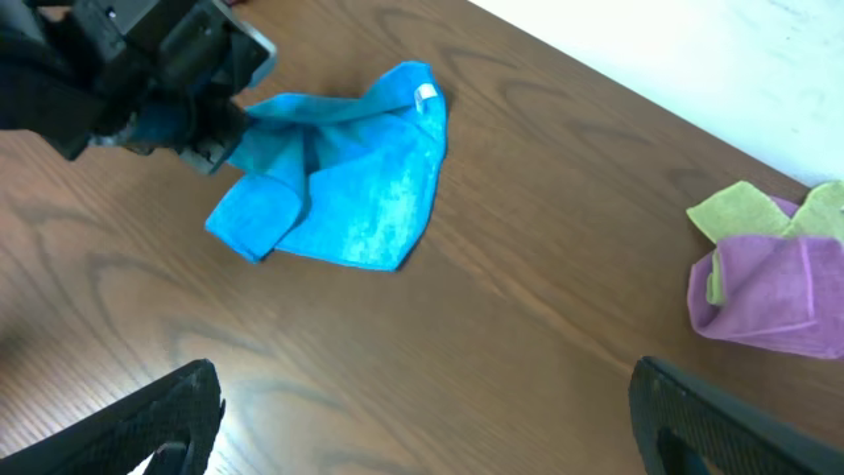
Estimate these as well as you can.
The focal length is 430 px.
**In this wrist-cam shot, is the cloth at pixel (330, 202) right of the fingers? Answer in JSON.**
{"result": false}

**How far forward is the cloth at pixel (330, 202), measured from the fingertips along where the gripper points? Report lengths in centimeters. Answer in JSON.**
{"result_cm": 36.3}

